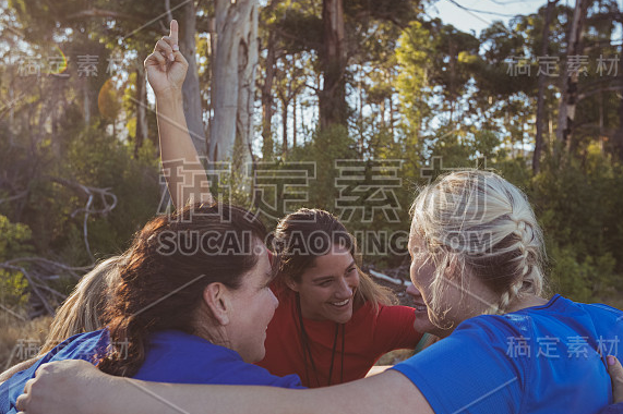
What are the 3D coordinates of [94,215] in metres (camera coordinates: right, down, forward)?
(-3.48, 0.13, 10.16)

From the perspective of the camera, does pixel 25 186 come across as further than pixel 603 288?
Yes

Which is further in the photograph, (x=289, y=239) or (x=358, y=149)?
(x=358, y=149)

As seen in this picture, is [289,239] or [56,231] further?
[56,231]

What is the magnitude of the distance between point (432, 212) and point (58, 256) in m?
8.61

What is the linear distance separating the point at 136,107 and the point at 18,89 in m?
8.93

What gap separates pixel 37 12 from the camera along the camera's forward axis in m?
15.3

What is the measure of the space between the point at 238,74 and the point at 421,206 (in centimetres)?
1024

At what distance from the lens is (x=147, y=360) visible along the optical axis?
1643 mm

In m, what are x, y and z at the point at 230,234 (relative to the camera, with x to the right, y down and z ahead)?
(-0.24, 0.08, 1.90)

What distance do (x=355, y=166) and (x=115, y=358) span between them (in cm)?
585

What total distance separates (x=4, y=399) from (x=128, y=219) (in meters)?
8.24

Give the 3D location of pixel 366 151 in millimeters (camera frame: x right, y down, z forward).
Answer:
(681, -687, 7850)

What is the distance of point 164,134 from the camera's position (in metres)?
3.12

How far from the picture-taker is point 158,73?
3.02 m

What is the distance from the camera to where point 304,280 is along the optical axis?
315 centimetres

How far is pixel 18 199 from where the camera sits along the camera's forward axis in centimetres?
1068

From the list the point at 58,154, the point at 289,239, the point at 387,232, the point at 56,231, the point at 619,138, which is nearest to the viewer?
the point at 289,239

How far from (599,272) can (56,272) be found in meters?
7.57

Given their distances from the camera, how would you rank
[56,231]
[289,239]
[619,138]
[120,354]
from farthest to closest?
1. [619,138]
2. [56,231]
3. [289,239]
4. [120,354]

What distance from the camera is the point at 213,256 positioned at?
1.82 m

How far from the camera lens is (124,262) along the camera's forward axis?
2.07 m

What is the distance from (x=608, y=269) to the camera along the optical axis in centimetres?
945
